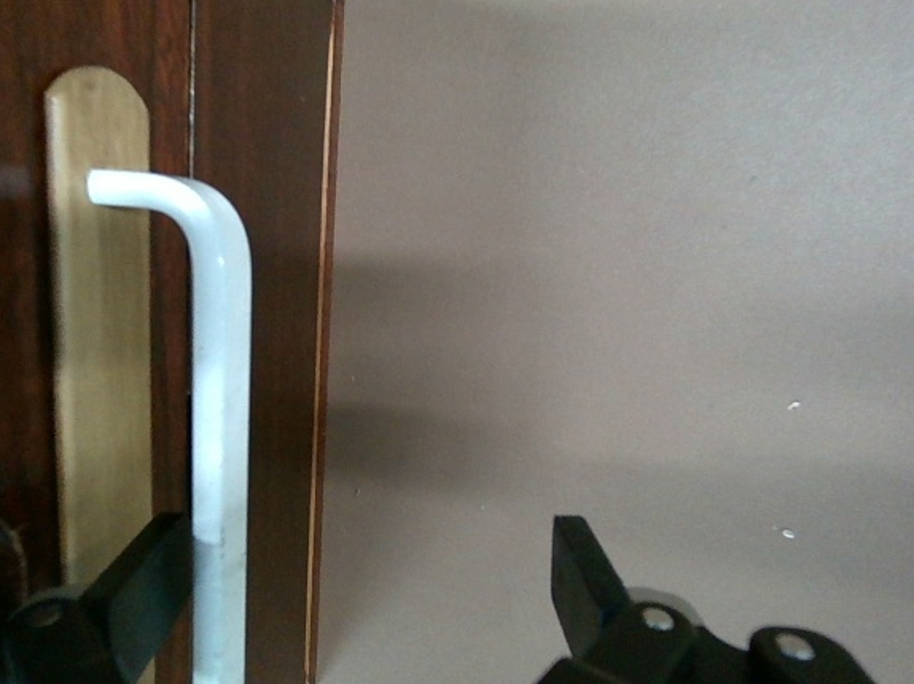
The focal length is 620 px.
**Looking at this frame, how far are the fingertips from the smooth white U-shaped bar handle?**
0.097m

